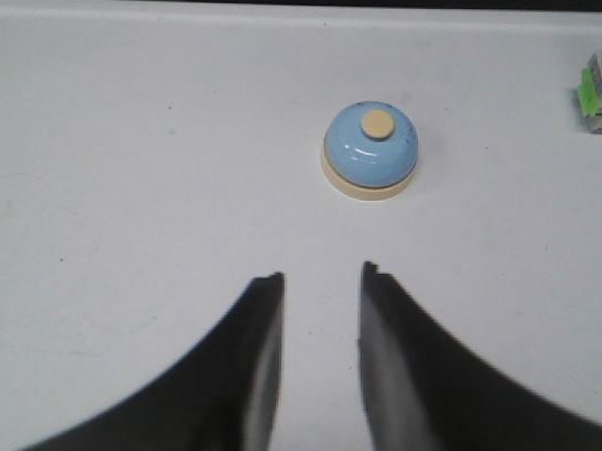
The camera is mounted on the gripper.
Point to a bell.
x=370, y=150
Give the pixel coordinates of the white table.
x=128, y=164
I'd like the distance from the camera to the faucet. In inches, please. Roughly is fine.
no faucet visible
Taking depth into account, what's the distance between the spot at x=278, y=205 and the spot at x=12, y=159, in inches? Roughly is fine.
7 inches
